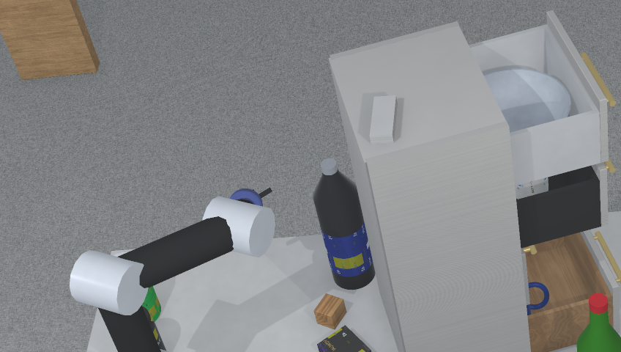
Is it more than 1 metre from the camera to the block at x=383, y=119? Yes.
What is the true 3D distance from the bottle at x=343, y=228 to the block at x=383, y=119 in m? Reply in plain English. A string stretched from the bottle at x=343, y=228 to the block at x=383, y=119 would measure 0.51 metres.
Between pixel x=0, y=138 and pixel x=83, y=143, what's the distance in m? Reply in plain English. Pixel x=83, y=143 lies at a distance from pixel x=0, y=138 of about 0.32 metres.
For this image, determine the depth of the bottle at x=343, y=228. In m, please. Reply in plain English. The depth of the bottle at x=343, y=228 is 2.39 metres.
Could you estimate how far pixel x=0, y=138 is from the camera in m? Reply in plain English. The z-distance from the camera to pixel x=0, y=138 is 4.24 metres.
How far does the camera sit from pixel x=14, y=316 in m? Reply in plain English. The distance from the camera to pixel x=14, y=316 is 3.62 metres.
